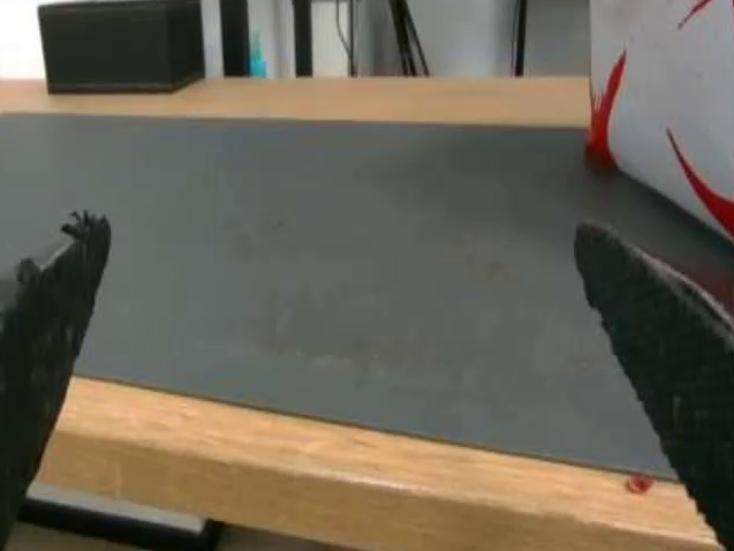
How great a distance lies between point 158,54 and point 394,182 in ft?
1.478

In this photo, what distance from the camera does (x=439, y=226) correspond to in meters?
0.378

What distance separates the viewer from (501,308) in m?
0.300

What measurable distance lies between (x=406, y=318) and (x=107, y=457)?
5.82 inches

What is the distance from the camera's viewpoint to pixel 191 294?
1.013 feet

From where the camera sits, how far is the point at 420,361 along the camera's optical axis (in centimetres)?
26.4

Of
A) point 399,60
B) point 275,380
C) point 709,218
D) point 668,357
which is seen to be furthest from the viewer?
point 399,60

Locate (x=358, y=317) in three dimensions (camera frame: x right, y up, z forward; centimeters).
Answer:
(-0.5, -1.6, 29.1)

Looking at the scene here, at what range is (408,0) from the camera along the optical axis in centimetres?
287.1

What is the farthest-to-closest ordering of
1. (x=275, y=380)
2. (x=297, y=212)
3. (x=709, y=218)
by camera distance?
(x=297, y=212)
(x=709, y=218)
(x=275, y=380)

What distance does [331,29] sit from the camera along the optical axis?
1923 mm

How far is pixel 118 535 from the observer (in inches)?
46.50

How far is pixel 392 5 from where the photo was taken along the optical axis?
107.88 inches

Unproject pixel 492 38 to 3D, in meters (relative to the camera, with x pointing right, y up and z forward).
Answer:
(0.619, 0.892, 2.873)

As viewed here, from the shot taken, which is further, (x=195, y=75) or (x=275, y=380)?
(x=195, y=75)

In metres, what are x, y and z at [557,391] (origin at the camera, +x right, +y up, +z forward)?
(0.078, -0.036, 0.250)

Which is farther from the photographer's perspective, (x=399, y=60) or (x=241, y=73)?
(x=399, y=60)

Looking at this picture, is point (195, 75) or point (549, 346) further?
point (195, 75)

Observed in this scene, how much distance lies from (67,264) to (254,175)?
36.8cm

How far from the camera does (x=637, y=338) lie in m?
0.114

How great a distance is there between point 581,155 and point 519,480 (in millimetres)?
329

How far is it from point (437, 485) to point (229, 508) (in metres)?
0.084

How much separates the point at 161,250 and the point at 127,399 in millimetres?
123
